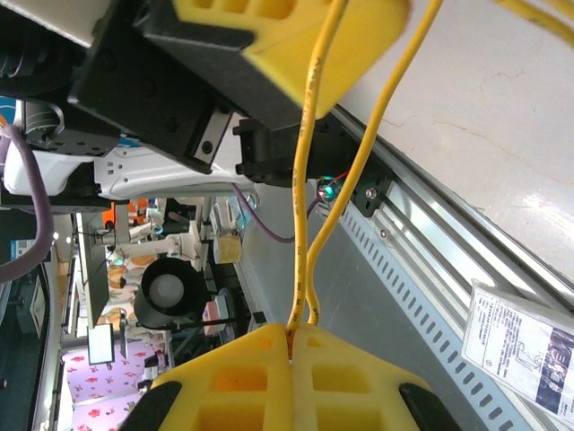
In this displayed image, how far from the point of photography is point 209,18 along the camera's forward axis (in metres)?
0.093

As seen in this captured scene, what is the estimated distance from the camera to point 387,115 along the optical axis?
408 millimetres

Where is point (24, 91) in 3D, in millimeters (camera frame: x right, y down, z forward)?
(-138, -66, 185)

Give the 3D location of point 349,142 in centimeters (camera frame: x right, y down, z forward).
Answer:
(8.3, -9.5, 45.8)

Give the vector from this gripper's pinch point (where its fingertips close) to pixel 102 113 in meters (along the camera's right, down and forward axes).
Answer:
(-0.061, -0.067, 0.021)

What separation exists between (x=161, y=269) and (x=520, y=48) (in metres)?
0.685

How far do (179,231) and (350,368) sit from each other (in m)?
1.453

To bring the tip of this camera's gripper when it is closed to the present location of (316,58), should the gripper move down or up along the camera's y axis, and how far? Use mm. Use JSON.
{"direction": "up", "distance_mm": 70}

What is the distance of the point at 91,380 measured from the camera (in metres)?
3.183

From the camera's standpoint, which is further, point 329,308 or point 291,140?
point 329,308

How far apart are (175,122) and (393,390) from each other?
11.7cm

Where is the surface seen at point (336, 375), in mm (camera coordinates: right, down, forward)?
(11, 33, 72)

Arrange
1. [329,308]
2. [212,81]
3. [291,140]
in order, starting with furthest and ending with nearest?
[329,308] → [291,140] → [212,81]

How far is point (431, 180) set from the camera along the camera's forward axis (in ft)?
1.163

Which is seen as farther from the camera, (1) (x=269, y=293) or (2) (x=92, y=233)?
(2) (x=92, y=233)

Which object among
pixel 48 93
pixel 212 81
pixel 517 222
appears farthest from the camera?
pixel 517 222

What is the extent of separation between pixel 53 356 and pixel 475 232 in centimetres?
488.4

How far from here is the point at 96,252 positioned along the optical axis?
2.946 ft

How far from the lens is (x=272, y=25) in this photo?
87 millimetres

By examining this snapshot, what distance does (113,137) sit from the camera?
0.772ft

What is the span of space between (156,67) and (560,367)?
29.6 cm

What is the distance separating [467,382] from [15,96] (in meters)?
0.408

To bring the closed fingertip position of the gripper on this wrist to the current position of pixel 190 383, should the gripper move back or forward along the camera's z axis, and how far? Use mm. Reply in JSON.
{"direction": "back", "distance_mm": 31}

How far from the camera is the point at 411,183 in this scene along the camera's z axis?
381 millimetres

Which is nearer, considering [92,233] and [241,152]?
[241,152]

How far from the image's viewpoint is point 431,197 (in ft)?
1.166

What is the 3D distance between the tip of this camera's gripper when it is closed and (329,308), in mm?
476
